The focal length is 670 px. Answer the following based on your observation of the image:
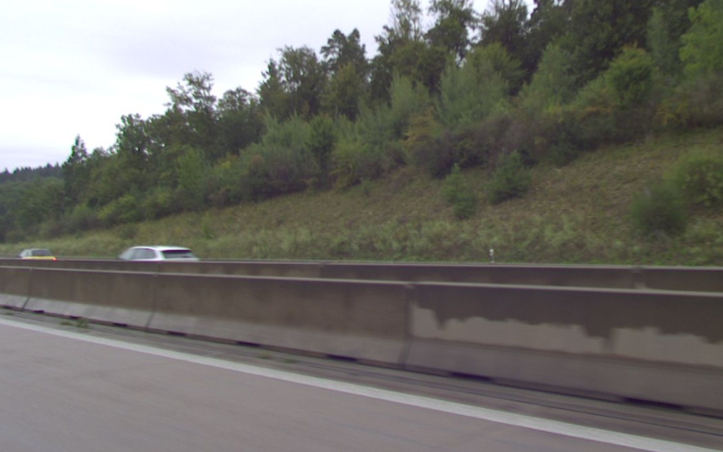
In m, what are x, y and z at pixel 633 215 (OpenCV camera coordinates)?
(12.15, -0.45, 29.55)

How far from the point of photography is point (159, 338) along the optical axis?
38.3 ft

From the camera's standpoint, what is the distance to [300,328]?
9.40 m

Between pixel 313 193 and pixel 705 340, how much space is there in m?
48.5

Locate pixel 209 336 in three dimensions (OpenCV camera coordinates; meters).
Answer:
(-2.37, 1.68, 10.68)

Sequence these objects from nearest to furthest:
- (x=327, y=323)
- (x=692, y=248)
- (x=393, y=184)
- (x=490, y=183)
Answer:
(x=327, y=323), (x=692, y=248), (x=490, y=183), (x=393, y=184)

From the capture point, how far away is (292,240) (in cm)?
4670

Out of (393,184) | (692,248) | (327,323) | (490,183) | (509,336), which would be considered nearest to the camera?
(509,336)

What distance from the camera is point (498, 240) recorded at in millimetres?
33717

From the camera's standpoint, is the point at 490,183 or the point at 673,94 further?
the point at 490,183

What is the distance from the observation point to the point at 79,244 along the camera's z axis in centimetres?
7679

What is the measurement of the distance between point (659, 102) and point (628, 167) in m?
5.09

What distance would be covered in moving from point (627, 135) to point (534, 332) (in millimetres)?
33664

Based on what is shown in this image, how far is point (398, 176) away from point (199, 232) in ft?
70.1

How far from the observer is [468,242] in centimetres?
3595

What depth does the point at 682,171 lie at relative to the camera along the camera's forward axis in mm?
29638

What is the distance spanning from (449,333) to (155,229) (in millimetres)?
65574

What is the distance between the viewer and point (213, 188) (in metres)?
63.7

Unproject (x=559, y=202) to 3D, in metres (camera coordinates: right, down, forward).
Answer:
(10.49, -1.21, 35.13)

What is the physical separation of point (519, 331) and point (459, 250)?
28.9m

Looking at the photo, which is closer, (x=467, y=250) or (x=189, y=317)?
(x=189, y=317)

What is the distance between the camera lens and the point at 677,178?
96.3ft

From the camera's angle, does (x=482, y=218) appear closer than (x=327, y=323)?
No
